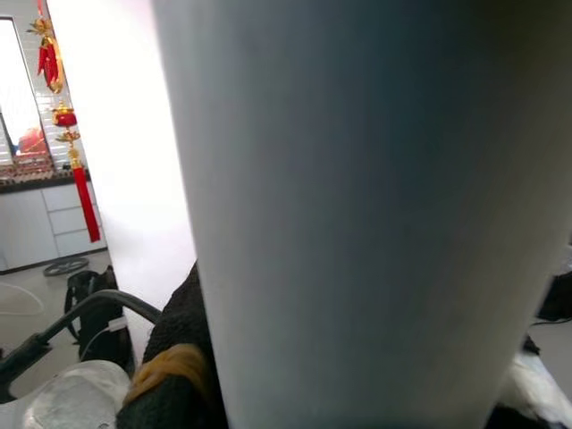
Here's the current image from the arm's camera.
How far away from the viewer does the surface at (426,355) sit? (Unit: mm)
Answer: 62 millimetres.
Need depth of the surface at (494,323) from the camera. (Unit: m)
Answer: 0.061 metres.
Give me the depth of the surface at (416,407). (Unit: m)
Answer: 0.066 metres.
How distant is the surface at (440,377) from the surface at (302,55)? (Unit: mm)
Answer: 59 millimetres.
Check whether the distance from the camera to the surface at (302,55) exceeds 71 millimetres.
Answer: No.
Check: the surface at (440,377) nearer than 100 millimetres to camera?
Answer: Yes.
